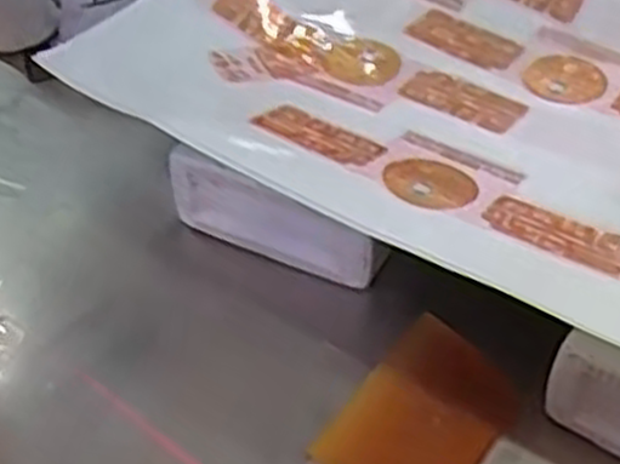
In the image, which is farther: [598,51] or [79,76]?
[598,51]

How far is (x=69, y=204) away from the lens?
51.5cm

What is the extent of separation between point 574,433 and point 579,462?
0.038 ft

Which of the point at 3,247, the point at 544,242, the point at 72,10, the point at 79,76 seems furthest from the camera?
the point at 72,10

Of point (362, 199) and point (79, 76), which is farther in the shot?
point (79, 76)

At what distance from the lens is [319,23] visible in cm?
51.3

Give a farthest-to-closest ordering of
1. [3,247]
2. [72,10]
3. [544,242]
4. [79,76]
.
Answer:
[72,10], [3,247], [79,76], [544,242]

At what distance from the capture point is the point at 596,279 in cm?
37.0

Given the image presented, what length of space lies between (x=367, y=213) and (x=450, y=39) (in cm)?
15.4

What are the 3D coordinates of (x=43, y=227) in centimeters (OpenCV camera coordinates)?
(-13.9, -0.3, 50.2)

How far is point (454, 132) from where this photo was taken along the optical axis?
0.45 metres

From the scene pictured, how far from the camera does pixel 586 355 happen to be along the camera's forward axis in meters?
0.36

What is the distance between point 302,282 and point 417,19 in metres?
0.16

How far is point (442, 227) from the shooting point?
0.39 metres

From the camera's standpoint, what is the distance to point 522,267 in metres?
0.38

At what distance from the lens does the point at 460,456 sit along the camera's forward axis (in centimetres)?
38.2

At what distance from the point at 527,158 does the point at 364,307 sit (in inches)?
3.92

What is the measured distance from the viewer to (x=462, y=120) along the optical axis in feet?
1.50

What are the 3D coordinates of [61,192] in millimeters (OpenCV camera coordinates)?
(-134, -22, 517)

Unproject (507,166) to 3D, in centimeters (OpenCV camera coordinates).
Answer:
(8.7, -2.9, 42.5)

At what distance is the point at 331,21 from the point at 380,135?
0.11m

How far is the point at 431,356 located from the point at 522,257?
61 millimetres

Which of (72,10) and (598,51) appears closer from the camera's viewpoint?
(598,51)
